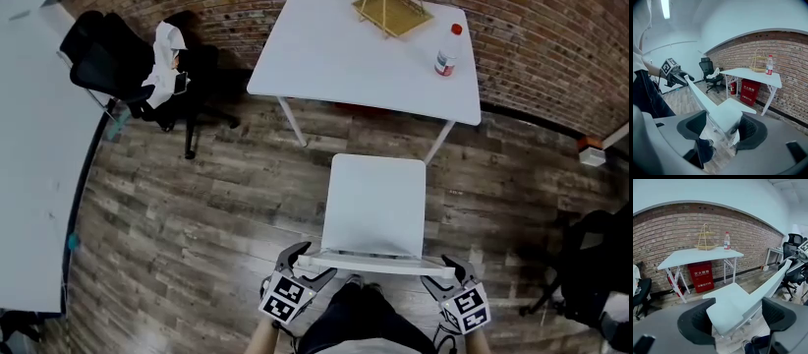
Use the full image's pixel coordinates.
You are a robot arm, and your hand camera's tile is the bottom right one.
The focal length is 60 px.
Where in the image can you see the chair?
(729, 305)

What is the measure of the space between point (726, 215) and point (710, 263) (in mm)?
858

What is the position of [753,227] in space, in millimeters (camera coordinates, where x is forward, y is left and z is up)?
(1146, -709, 918)

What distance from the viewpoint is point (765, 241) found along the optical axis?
1442 mm

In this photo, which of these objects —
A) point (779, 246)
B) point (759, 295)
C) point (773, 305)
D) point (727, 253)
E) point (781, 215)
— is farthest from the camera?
point (779, 246)

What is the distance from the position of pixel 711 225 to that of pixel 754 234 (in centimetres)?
99.4

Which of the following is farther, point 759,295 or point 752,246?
point 752,246

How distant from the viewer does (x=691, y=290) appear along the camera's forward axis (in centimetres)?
119.5

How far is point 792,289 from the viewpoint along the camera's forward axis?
79.2 centimetres

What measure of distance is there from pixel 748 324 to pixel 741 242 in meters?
1.429

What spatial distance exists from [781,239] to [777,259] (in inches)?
36.69

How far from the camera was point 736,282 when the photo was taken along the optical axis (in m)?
1.322

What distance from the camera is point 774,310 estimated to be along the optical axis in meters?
0.057

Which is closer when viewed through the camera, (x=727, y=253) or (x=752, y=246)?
(x=727, y=253)

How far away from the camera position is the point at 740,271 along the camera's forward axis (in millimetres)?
1561

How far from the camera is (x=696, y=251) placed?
789mm

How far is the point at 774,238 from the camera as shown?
1523 mm

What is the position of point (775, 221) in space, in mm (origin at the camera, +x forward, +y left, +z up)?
(1089, -1427, 1326)
